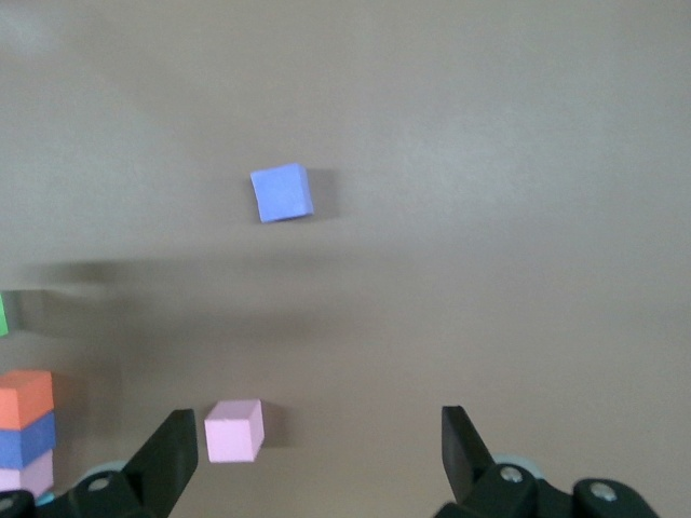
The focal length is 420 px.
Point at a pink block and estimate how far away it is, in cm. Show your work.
Position in the image: (233, 425)
Endpoints: (233, 400), (236, 460)
Size in the image = √((236 - 233)² + (460 - 400)²) = 60 px
Real size ≈ 8.1 cm
Depth = focal length × real size / size in the image = 420 × 8.1 / 60 = 56.7 cm
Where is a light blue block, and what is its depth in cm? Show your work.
Position in the image: (282, 188)
Endpoints: (257, 198), (308, 187)
Size in the image = √((308 - 257)² + (198 - 187)²) = 52 px
Real size ≈ 6.2 cm
Depth = focal length × real size / size in the image = 420 × 6.2 / 52 = 50.1 cm
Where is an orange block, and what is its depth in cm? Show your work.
Position in the image: (25, 389)
Endpoints: (26, 370), (26, 425)
Size in the image = 425 - 370 = 55 px
Real size ≈ 7.9 cm
Depth = focal length × real size / size in the image = 420 × 7.9 / 55 = 60.3 cm
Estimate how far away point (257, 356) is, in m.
0.596
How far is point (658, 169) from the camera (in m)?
0.522
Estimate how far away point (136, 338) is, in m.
0.607
